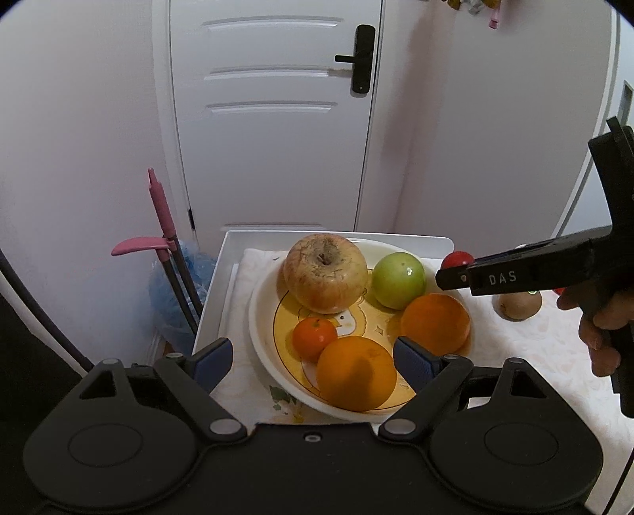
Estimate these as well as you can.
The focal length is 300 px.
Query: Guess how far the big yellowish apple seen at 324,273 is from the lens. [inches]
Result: The camera is 8.9 in from the big yellowish apple seen at 324,273.
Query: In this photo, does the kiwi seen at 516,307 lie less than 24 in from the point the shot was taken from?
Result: yes
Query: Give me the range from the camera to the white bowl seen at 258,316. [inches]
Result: Roughly 9.0 in.
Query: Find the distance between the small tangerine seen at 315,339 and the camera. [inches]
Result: It's about 8.3 in away.
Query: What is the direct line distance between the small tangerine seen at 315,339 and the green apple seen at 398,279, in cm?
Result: It comes to 9.0 cm.
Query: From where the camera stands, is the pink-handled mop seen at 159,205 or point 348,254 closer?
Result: That's point 348,254.
